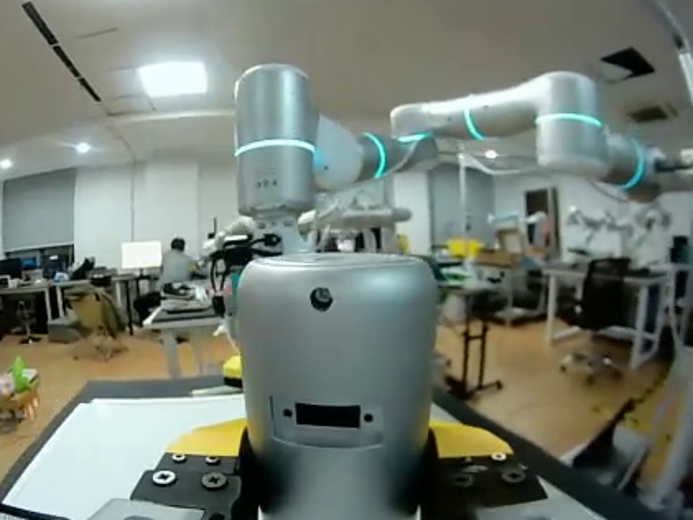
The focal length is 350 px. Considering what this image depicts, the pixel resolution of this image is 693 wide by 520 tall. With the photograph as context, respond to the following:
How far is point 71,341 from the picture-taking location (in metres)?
3.290

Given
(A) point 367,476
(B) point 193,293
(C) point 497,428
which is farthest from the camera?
(B) point 193,293

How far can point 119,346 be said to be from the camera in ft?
10.748

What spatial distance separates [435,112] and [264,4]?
1.944 metres

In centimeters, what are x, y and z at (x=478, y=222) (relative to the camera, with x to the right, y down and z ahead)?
(196.1, -56.3, 493.3)

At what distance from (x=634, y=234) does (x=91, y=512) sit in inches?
136.07

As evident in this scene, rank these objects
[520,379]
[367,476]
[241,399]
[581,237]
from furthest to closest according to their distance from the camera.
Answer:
[581,237]
[520,379]
[241,399]
[367,476]

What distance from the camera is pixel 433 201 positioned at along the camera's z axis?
4.865m

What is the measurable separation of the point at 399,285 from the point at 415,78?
139.20 inches

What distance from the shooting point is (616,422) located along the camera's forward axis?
0.741 m

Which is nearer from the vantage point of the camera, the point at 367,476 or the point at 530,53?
the point at 367,476

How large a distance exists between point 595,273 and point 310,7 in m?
2.718

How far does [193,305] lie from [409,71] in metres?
2.756

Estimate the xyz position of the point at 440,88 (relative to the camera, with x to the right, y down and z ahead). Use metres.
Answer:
(0.967, -1.790, 3.214)

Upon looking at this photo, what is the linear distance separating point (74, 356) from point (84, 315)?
526mm

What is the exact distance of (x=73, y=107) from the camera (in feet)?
8.278

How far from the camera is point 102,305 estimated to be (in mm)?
2820

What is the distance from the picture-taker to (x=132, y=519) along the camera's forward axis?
47mm

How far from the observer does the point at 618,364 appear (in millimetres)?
2120

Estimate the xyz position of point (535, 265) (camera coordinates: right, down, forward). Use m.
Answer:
(2.283, 0.052, 3.778)

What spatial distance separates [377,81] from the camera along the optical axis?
3148 millimetres

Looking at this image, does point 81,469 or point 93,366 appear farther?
point 93,366

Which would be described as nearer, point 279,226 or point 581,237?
point 279,226
